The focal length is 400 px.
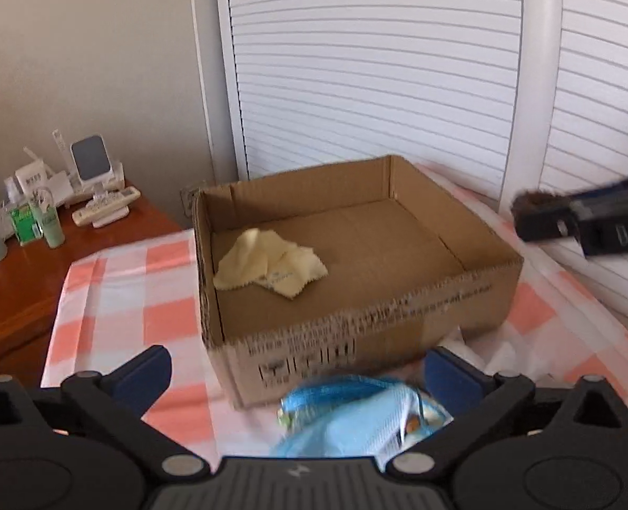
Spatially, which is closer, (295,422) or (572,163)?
(295,422)

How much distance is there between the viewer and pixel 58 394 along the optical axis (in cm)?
7.8

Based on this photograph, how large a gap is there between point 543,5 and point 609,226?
14.54 inches

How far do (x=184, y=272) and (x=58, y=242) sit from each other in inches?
13.34

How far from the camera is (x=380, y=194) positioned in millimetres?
502

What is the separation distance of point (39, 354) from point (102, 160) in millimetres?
355

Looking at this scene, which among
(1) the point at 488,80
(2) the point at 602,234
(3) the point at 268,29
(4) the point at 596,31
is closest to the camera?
(2) the point at 602,234

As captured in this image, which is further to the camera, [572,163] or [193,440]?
[572,163]

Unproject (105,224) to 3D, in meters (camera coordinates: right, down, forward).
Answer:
(-0.373, -0.055, 0.632)

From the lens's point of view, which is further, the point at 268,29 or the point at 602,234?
the point at 268,29

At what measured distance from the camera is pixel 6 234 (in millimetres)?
594

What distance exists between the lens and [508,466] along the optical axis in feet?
0.17

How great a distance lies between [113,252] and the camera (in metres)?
0.46

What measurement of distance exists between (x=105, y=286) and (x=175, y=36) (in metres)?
0.71

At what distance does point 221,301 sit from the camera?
35.4 centimetres

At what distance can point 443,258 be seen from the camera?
39.3 cm

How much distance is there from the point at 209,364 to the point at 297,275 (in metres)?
0.12

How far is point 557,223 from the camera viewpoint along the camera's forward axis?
17.1 centimetres

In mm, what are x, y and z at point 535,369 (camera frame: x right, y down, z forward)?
(190, 97, 288)

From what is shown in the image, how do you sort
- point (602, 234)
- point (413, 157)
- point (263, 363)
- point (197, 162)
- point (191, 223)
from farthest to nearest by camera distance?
point (191, 223)
point (197, 162)
point (413, 157)
point (263, 363)
point (602, 234)

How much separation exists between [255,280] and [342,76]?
466mm

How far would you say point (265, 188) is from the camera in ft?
1.47

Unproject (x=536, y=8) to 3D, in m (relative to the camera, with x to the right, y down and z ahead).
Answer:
(0.258, -0.281, 0.330)
